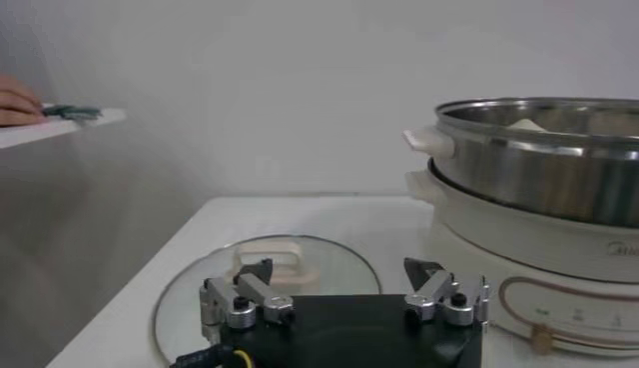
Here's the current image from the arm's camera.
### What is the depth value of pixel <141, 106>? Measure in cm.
Around 71.7 centimetres.

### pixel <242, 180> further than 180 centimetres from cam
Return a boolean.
False

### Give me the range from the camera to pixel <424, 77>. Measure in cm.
Approximately 64.5 centimetres.

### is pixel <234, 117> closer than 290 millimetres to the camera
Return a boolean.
False

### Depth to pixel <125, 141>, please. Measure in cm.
It's roughly 75.2 centimetres from the lens.

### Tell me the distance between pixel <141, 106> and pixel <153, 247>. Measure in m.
About 0.360 metres, straight-line.

